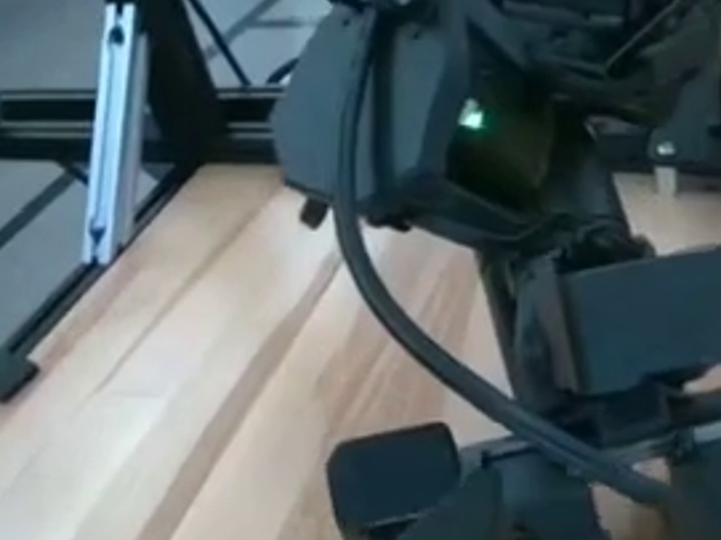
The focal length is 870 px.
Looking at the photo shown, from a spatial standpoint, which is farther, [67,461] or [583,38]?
[67,461]

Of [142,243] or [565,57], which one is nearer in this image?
[565,57]

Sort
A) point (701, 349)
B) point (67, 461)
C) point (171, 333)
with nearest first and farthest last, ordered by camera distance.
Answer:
point (701, 349) < point (67, 461) < point (171, 333)

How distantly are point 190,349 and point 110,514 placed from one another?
9.9 centimetres

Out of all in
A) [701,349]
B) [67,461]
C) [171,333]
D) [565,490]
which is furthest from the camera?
[171,333]

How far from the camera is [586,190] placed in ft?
0.930

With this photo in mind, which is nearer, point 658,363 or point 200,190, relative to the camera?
point 658,363

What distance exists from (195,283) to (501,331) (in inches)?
9.35

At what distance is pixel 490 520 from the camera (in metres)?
0.087

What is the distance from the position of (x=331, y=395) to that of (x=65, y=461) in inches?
4.71

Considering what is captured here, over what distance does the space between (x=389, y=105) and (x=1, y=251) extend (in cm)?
218.9

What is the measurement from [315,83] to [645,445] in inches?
5.77

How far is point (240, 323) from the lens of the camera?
0.448 meters

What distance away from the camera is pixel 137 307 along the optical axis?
48.2 centimetres

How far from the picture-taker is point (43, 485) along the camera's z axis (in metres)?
0.389

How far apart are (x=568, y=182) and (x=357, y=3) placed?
86mm

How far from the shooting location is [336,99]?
0.253 metres

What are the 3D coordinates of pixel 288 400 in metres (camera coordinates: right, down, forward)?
(-0.031, 0.059, 0.394)

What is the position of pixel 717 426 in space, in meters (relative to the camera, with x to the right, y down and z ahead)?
(0.111, 0.049, 0.253)

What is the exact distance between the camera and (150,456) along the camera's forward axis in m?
0.388

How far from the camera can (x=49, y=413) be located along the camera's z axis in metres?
0.428

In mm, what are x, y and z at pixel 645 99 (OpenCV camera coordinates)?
(94, -56, 279)

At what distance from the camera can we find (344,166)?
23.8 centimetres
